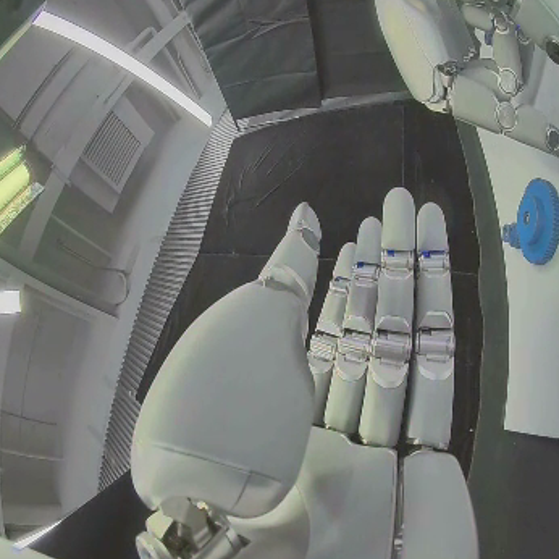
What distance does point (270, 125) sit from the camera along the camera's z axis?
130.7cm

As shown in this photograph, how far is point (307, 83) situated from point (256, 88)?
1.032 feet

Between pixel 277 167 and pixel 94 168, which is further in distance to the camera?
pixel 94 168

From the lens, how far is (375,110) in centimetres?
99.7

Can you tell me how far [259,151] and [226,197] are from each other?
0.303m

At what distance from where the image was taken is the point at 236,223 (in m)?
1.133

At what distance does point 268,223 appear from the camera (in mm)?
1028

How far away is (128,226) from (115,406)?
139.2cm

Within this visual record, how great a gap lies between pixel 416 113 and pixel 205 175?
1.422 metres

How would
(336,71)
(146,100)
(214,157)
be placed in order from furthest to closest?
1. (146,100)
2. (214,157)
3. (336,71)

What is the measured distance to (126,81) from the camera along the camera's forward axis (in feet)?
4.920

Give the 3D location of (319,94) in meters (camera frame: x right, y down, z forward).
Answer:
(0.225, -0.864, 1.112)

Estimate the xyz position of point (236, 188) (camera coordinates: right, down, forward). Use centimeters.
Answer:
(-24.8, -42.8, 123.3)

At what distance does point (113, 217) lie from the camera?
6.436 feet

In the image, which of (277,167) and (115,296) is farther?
(115,296)

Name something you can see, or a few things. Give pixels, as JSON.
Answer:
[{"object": "blue gear", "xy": [540, 220]}]

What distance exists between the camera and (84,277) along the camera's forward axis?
1.726 metres

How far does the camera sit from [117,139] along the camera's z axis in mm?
1827
